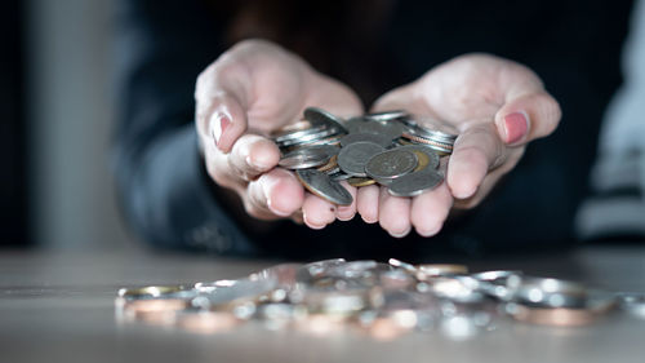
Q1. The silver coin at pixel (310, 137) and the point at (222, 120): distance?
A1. About 46 mm

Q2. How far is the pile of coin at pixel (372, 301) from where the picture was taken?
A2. About 275 mm

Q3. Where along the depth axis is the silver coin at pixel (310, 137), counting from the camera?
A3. About 364 mm

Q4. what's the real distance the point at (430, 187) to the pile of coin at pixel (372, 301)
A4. About 62 mm

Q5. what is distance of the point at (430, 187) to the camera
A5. About 321 mm

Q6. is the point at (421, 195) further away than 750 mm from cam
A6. No

